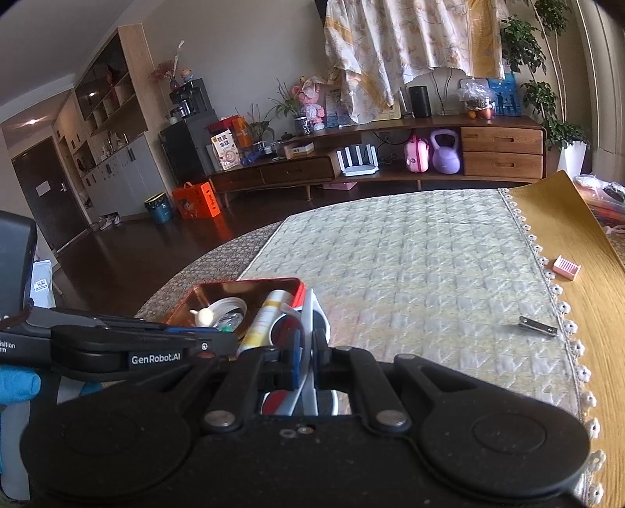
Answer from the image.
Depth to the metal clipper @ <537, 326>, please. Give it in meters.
0.258m
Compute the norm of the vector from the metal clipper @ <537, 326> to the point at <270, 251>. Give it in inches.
19.3in
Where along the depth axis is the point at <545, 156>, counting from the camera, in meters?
1.117m
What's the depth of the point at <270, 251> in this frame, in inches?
23.2in
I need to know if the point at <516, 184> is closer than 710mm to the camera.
no
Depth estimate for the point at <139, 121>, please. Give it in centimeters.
256.2cm
